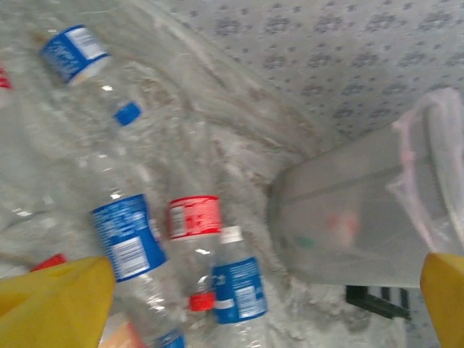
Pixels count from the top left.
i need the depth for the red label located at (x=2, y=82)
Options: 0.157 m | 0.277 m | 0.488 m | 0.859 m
0.277 m
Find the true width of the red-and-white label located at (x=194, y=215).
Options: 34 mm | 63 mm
63 mm
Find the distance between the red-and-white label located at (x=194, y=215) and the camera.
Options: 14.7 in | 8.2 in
14.7 in
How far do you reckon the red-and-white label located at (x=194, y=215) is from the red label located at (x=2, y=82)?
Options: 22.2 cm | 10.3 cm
22.2 cm
